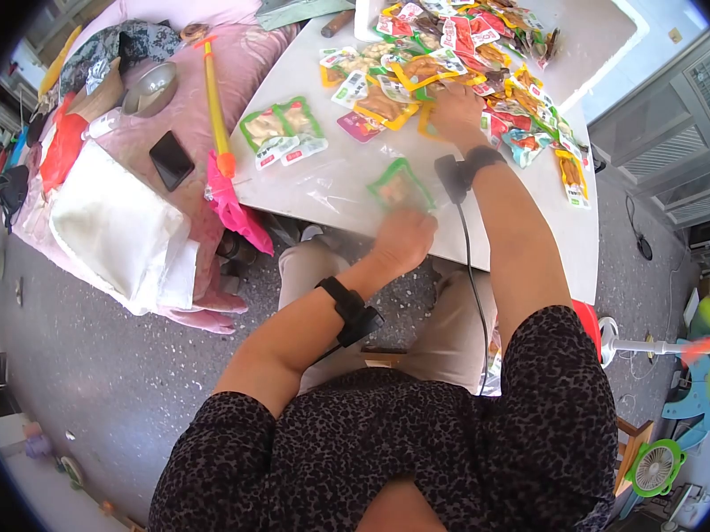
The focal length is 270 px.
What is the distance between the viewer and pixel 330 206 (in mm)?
408

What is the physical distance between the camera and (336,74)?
0.439 metres

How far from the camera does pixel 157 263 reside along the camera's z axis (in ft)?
1.190

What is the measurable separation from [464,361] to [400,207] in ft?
0.919

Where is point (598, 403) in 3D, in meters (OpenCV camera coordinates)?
(0.163, 0.094, 0.108)

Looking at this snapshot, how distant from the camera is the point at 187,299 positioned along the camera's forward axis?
452mm

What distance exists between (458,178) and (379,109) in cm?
17.8

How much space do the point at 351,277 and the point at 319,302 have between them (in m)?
0.060

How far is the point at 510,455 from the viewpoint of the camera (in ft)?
0.412

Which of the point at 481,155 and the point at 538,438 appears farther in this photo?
the point at 481,155

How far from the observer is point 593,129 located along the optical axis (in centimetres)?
76.6

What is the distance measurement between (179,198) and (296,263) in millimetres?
286

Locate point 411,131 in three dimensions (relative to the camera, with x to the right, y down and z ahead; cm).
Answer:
(9.9, -24.0, 43.2)

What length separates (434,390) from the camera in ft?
0.840

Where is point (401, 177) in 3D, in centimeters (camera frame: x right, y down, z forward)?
(6.9, -13.4, 39.2)

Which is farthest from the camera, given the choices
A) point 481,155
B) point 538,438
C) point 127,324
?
point 127,324

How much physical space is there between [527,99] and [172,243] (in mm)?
746

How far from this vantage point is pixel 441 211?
412 mm

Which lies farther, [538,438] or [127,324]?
[127,324]

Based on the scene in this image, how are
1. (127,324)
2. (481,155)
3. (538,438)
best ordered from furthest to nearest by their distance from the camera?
(127,324)
(481,155)
(538,438)

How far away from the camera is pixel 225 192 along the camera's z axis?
40.6 cm

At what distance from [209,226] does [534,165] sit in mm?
696
